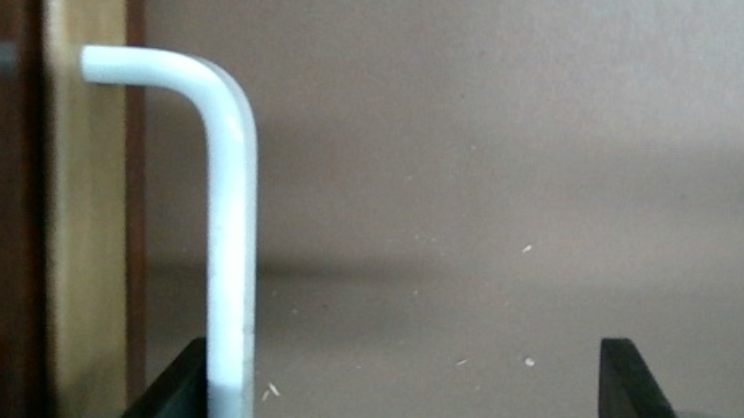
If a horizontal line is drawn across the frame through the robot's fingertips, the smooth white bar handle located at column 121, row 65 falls above it.
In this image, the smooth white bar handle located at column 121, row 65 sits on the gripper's left.
